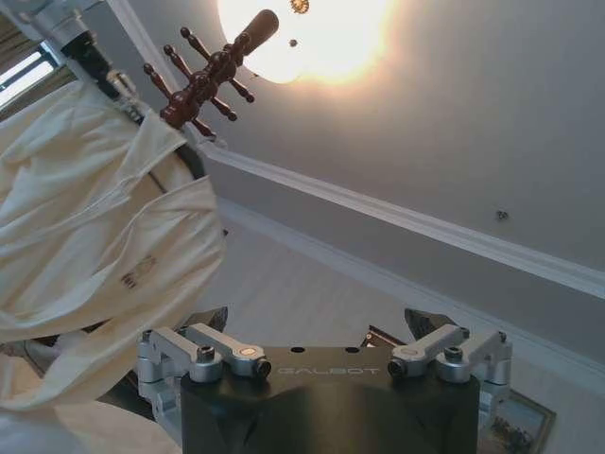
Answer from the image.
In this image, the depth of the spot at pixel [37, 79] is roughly 4184 millimeters.
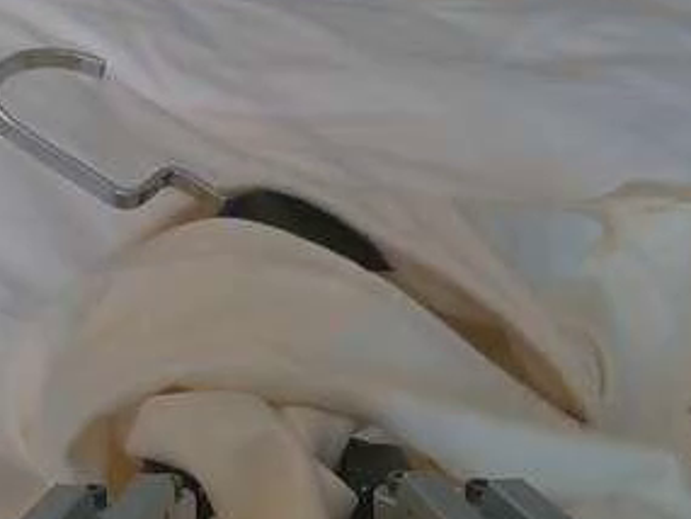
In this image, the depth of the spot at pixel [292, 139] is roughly 665 millimeters.
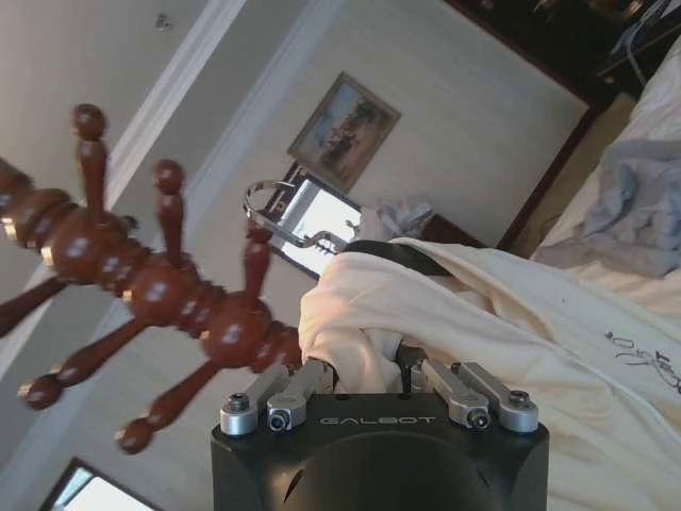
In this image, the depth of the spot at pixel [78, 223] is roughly 422 millimeters.
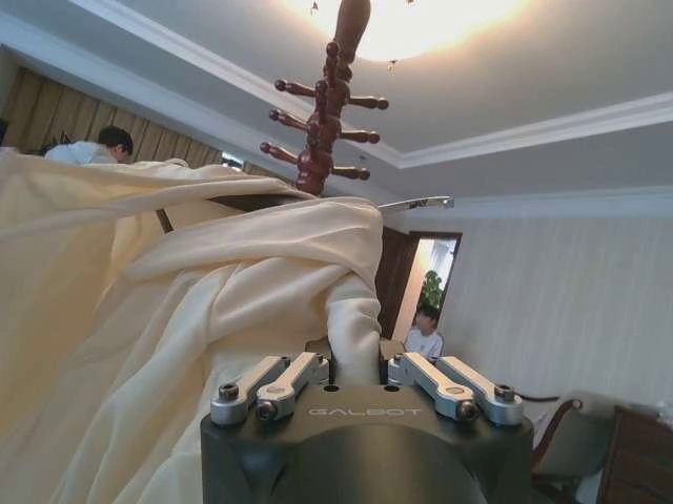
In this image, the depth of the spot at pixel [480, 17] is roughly 2031 millimeters.
